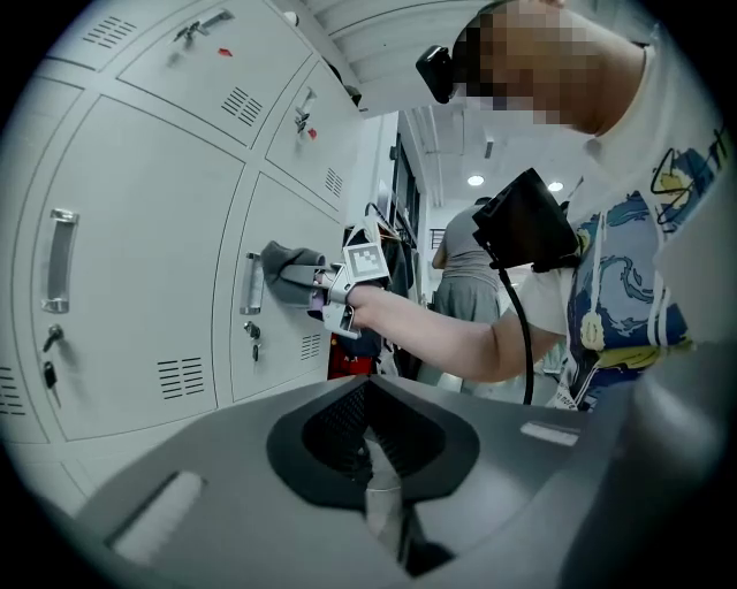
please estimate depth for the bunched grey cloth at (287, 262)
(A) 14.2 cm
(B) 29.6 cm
B
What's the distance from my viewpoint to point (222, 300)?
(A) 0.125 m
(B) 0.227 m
B
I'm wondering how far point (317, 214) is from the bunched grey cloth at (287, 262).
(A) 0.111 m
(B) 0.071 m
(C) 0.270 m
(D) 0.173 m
D
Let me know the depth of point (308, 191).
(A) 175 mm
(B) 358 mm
B
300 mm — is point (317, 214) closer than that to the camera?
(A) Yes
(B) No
B
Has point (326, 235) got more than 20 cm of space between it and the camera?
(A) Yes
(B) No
A
